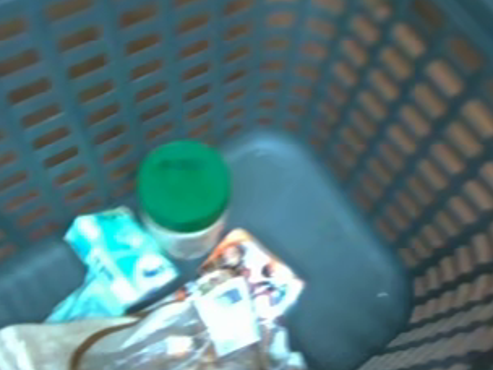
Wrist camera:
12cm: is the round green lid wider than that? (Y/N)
N
